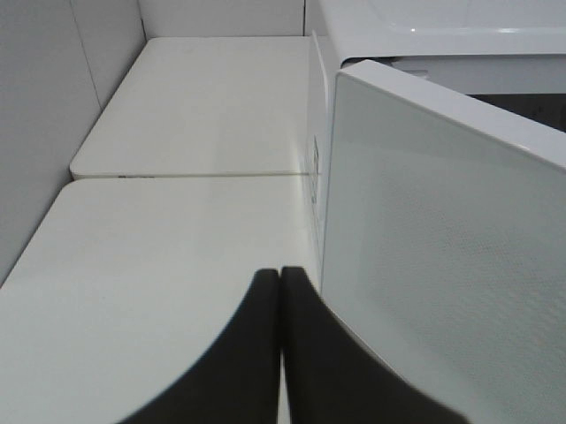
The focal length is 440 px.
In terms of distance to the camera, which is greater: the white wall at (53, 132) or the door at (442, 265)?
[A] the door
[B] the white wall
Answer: B
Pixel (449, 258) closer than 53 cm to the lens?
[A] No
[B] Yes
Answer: B
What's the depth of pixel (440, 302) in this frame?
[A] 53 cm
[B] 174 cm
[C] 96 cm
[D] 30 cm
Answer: D
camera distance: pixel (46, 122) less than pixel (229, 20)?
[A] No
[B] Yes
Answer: B
